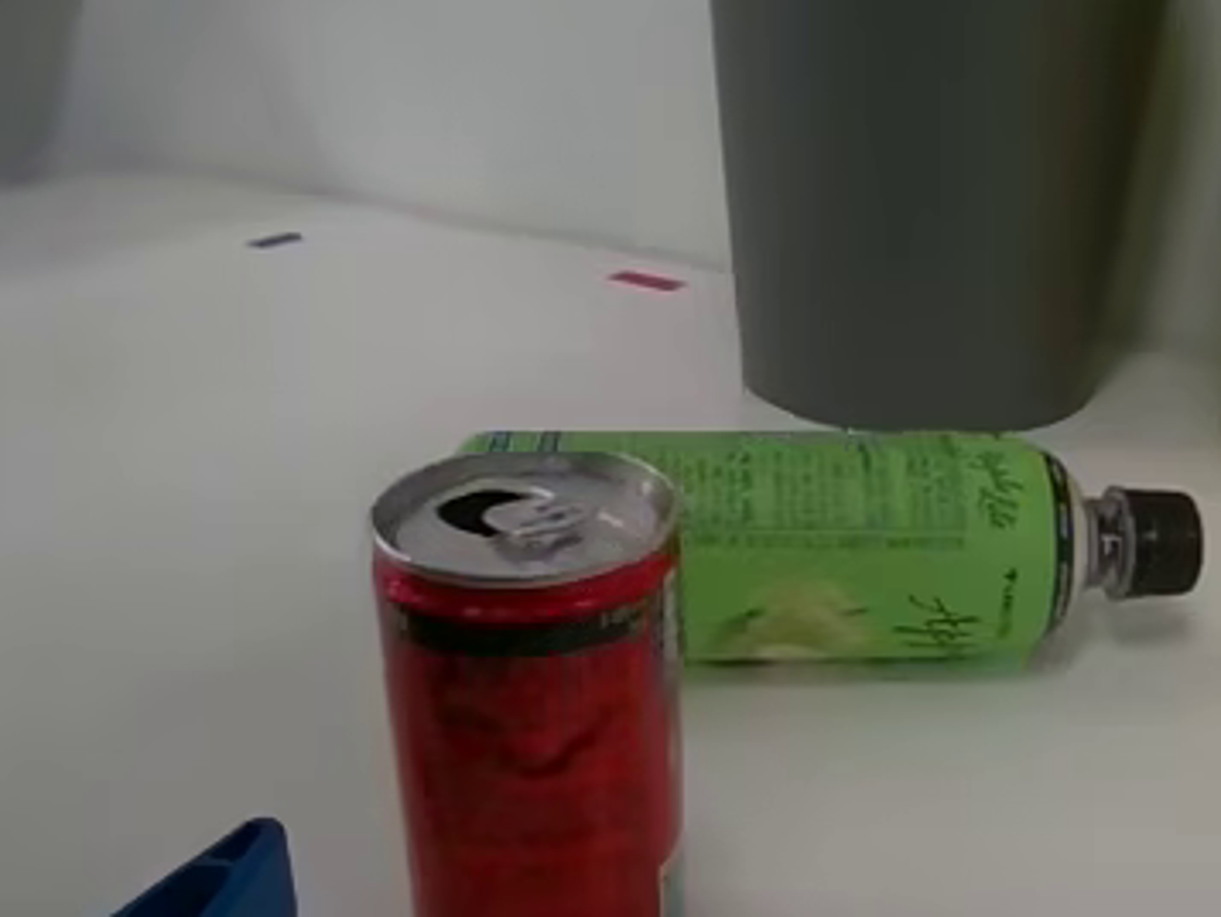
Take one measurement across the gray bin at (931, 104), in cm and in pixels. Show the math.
Real span ~ 16.4 cm
Opposite edges: (723, 124), (1140, 124)
Apparent span = 1140 - 723 = 417 px
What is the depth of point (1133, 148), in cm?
53.8
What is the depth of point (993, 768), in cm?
34.2
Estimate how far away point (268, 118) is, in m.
0.940
